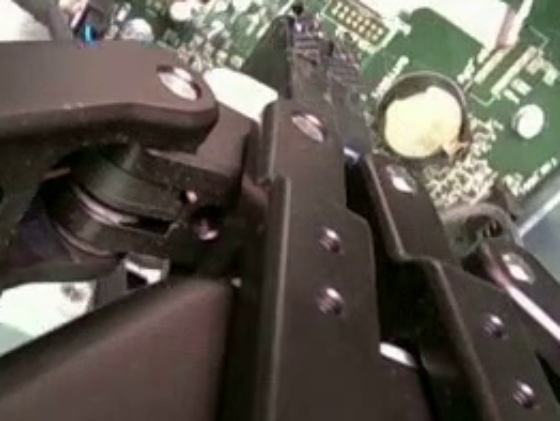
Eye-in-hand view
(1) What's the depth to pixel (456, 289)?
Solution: 10.8 cm
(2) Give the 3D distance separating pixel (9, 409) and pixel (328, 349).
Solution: 3.1 cm
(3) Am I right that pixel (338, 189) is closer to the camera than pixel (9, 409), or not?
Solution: No
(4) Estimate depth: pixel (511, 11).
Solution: 20.4 cm
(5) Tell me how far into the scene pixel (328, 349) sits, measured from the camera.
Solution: 8.3 cm
